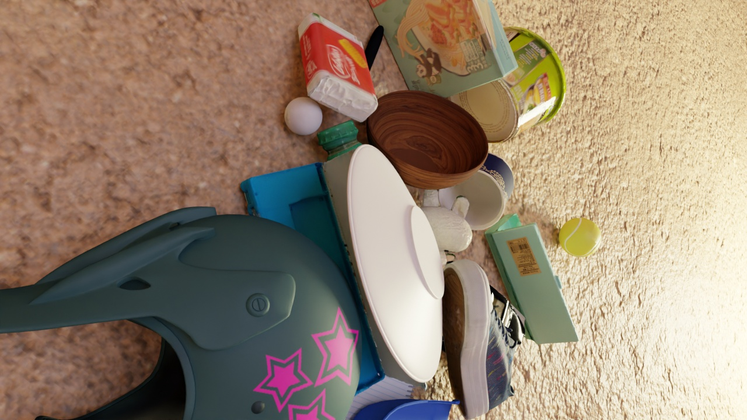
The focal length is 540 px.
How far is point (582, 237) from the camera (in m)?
0.848
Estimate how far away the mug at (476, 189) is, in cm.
71.6
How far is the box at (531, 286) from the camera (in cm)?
77.4
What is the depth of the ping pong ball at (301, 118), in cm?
57.1
